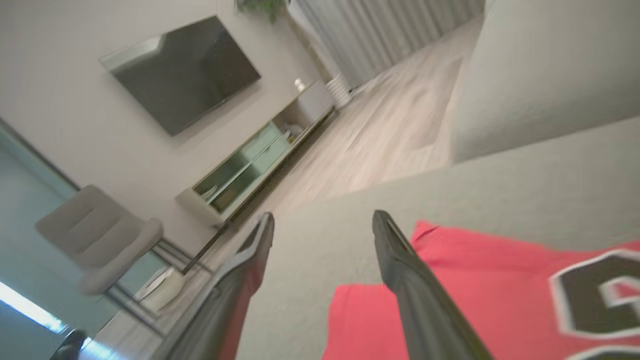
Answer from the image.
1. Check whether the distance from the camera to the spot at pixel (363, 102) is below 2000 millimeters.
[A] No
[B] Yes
A
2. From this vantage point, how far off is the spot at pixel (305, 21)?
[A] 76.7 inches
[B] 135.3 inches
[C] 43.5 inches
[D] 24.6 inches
B
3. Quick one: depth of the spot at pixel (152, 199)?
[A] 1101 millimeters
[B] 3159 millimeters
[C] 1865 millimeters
C
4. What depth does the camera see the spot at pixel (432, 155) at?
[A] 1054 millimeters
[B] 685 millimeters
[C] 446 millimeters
A
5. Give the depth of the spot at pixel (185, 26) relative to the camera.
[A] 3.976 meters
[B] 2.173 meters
B
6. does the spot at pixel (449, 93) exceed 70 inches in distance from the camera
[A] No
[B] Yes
A
